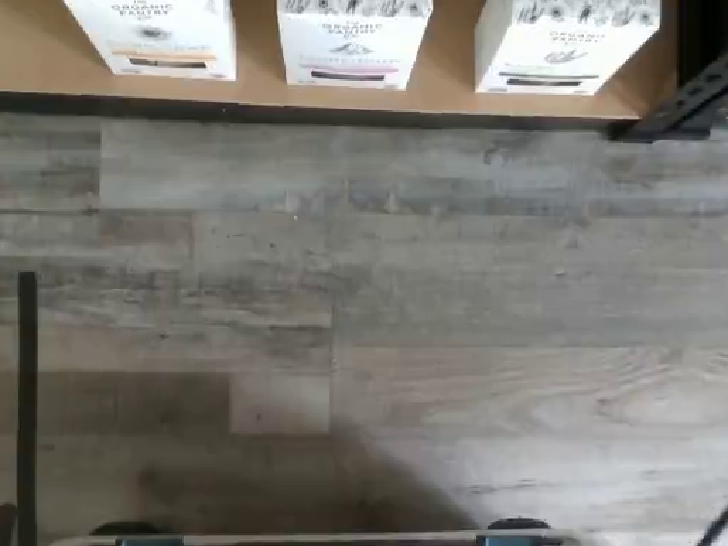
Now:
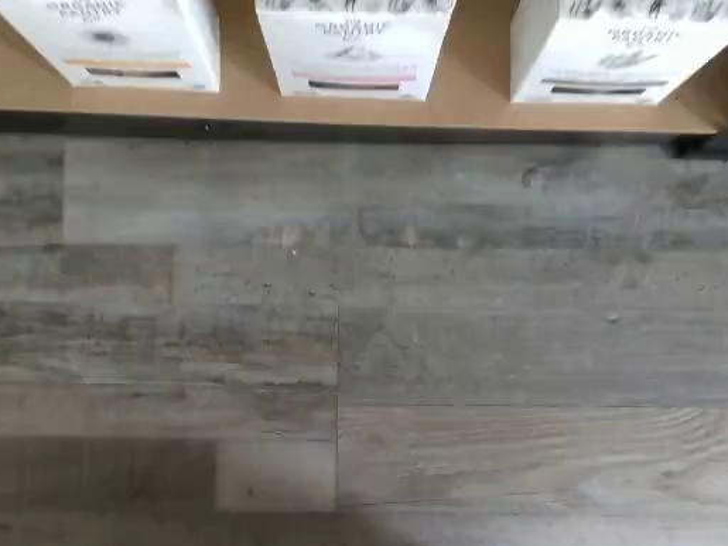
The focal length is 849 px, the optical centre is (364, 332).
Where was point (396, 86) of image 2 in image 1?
[382, 77]
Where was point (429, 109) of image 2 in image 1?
[408, 97]
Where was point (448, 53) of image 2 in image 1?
[425, 50]
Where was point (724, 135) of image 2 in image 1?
[647, 120]
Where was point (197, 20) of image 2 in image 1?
[225, 21]
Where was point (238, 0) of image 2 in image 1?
[251, 6]
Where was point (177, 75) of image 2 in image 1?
[204, 66]
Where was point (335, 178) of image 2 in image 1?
[329, 156]
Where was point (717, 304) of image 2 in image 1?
[644, 262]
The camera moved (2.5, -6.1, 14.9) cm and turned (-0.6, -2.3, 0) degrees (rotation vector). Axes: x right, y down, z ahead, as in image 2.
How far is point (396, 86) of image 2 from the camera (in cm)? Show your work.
Match in image 1: (382, 77)
Lens distortion: small
Without the rotation = (382, 77) rotated by (0.6, 2.3, 0) degrees = (416, 67)
Shift in x = 416 − 396 = 20 px
Pixels from centre = 416 − 364 = 52 px
Depth = (focal length × move right − pixels from centre × move ahead) ÷ shift = (849 × 2.5 − 52 × 14.9) ÷ 20 = (2122.5 − 774.8) ÷ 20 = 1347.7 ÷ 20 = 67.4 cm
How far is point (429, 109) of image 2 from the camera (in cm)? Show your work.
Match in image 1: (408, 97)
Lens distortion: small
Without the rotation = (408, 97) rotated by (0.6, 2.3, 0) degrees = (442, 87)
Shift in y = 87 − 109 = -22 px
Pixels from centre = 87 − 332 = -245 px
Depth = (focal length × move down − pixels from centre × move ahead) ÷ shift = (849 × (-6.1) − (-245) × 14.9) ÷ (-22) = (-5178.9 − (-3650.5)) ÷ (-22) = -1528.4 ÷ (-22) = 69.5 cm
